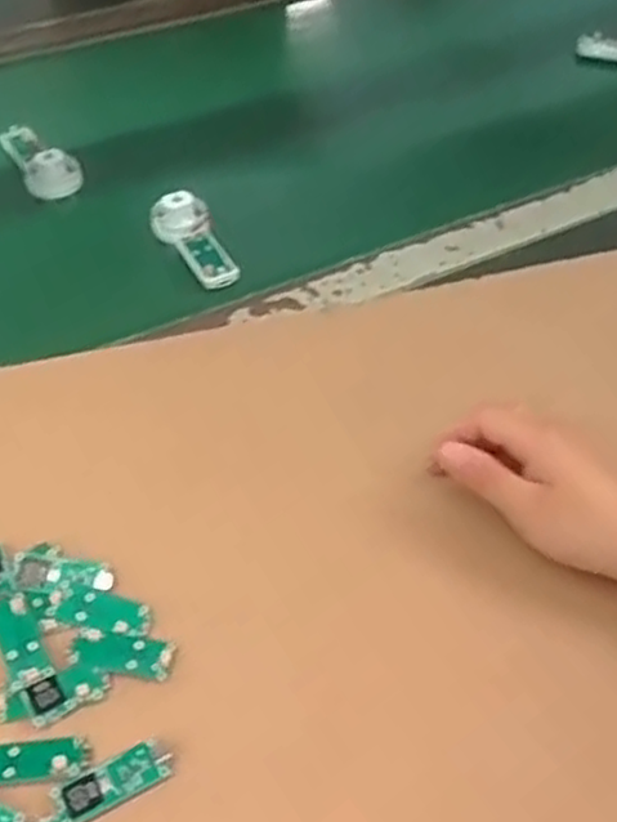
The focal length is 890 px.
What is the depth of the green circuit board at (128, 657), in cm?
42.9
